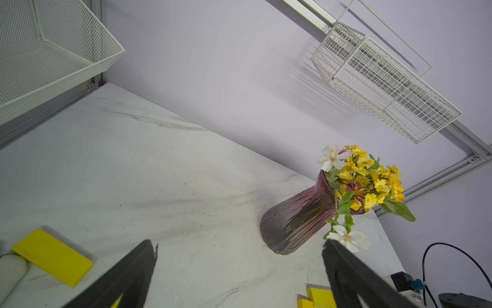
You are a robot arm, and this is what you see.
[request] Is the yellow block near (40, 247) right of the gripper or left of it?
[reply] left
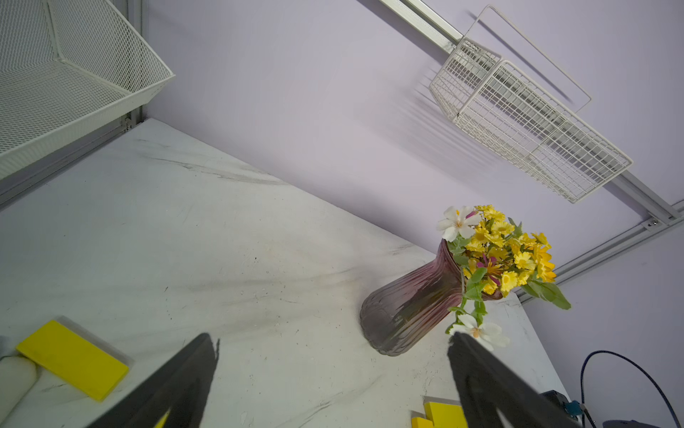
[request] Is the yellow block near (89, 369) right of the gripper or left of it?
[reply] left
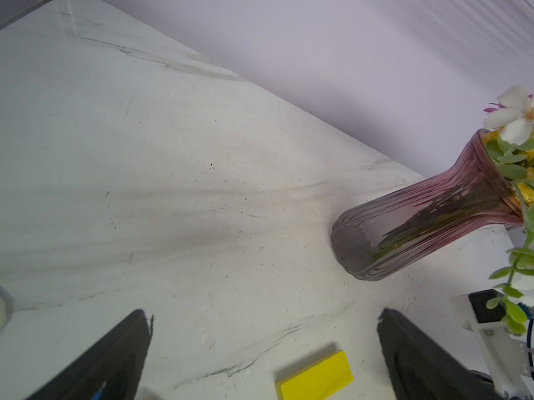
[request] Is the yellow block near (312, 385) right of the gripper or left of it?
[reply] right
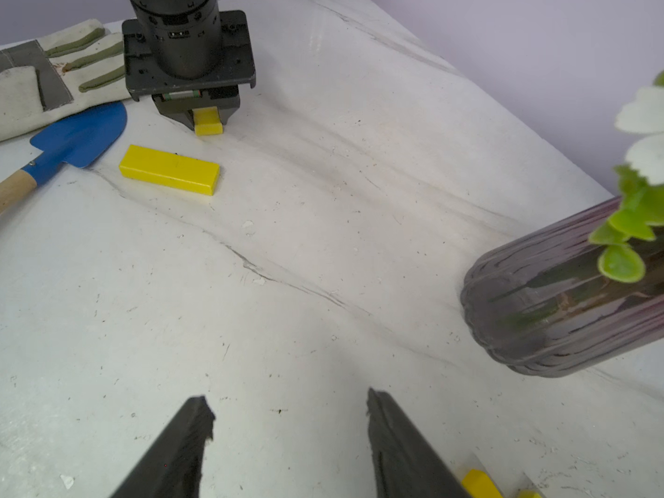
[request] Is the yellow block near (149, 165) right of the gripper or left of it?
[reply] left
